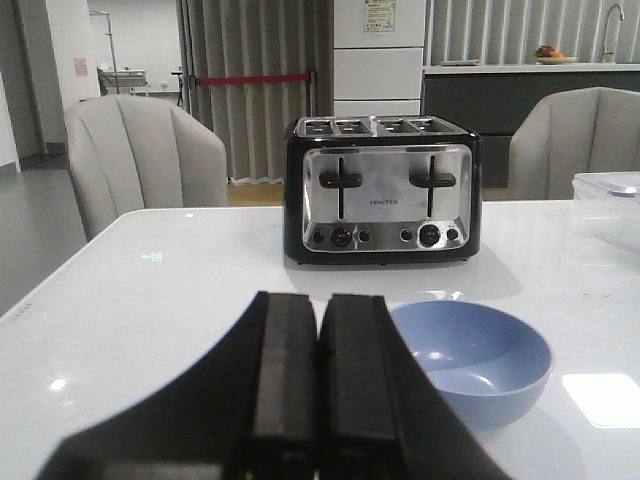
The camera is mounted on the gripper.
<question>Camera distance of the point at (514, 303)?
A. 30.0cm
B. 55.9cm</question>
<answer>B. 55.9cm</answer>
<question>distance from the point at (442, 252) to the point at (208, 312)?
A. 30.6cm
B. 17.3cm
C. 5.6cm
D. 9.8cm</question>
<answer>A. 30.6cm</answer>
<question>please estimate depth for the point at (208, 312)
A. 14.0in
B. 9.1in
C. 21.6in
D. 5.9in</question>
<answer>C. 21.6in</answer>
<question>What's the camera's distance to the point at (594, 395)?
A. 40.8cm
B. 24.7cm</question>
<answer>A. 40.8cm</answer>
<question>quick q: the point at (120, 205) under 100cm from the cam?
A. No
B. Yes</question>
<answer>A. No</answer>
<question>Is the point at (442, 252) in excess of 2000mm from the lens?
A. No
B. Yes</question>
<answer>A. No</answer>
